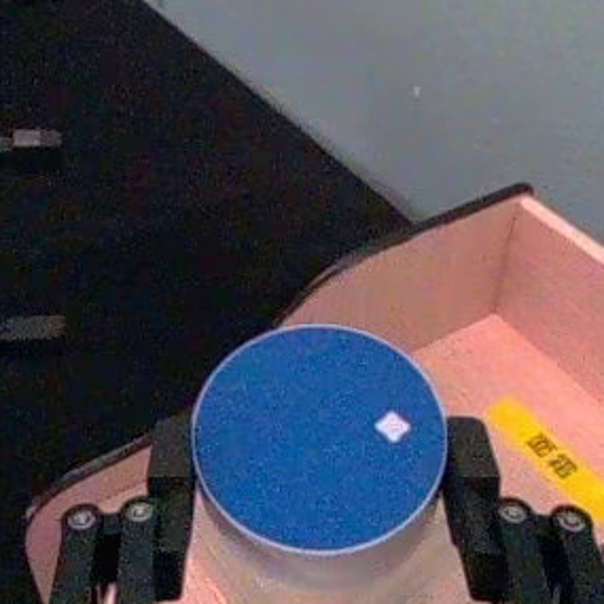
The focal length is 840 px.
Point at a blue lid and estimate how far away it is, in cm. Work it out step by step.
Pixel: (312, 437)
Edge pixels: (191, 440), (446, 440)
Size in the image = 446 − 191 = 255 px
Physical size ≈ 4.7 cm
Distance = focal length × physical size / size in the image = 840 × 4.7 / 255 = 15.5 cm
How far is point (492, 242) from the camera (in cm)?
29.0
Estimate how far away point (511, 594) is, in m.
0.127
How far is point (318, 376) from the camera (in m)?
0.161
